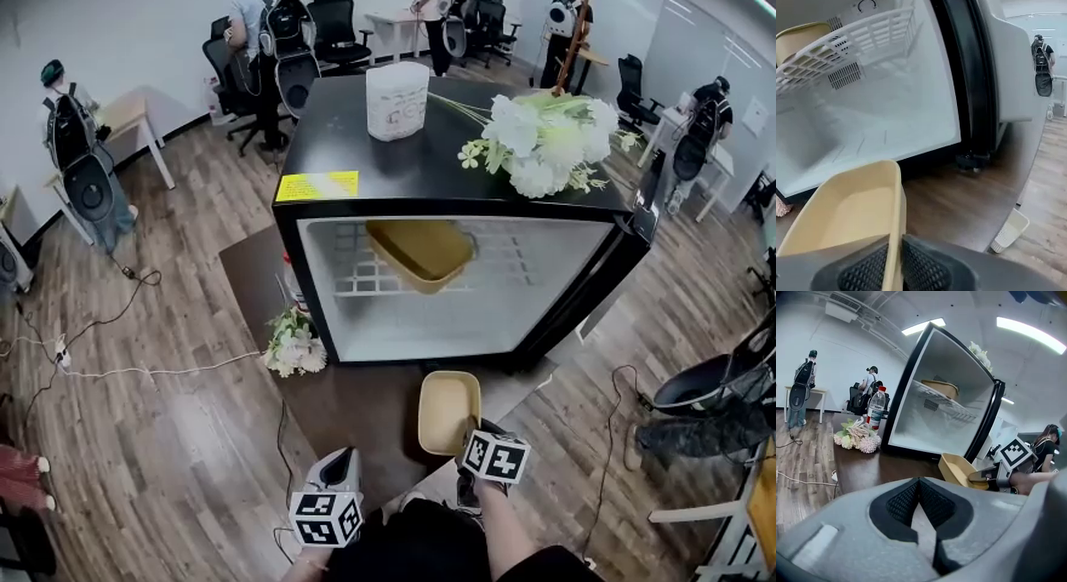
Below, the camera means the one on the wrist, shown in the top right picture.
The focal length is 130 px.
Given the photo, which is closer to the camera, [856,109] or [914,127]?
[914,127]

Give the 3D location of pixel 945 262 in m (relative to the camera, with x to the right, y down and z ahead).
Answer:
(0.016, 0.066, 0.059)

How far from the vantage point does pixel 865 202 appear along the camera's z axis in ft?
0.453

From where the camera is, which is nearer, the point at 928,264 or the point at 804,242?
the point at 928,264

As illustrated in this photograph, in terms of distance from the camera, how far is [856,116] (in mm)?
366

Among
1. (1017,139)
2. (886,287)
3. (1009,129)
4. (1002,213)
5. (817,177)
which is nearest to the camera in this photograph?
(886,287)

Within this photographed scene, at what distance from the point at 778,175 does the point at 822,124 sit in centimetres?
20.4

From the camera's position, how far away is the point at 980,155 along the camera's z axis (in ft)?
0.651

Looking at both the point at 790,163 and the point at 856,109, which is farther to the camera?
the point at 856,109

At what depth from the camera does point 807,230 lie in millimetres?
96

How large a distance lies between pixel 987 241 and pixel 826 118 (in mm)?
463

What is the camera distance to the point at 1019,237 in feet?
2.165

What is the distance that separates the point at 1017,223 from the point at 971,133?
34.93 inches

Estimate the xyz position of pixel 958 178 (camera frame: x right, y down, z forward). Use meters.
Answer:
(0.060, 0.052, 0.211)

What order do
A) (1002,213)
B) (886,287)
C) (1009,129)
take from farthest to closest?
(1009,129) → (1002,213) → (886,287)

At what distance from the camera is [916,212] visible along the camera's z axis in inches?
6.57

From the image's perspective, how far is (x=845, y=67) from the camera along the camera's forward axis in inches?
12.35

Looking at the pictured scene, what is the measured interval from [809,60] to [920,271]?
0.337m

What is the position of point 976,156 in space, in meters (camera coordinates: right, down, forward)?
(0.084, 0.015, 0.202)

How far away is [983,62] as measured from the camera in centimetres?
14.6

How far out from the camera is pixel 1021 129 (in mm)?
322

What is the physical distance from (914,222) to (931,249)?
89 millimetres

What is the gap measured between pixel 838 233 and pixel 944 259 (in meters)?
0.123
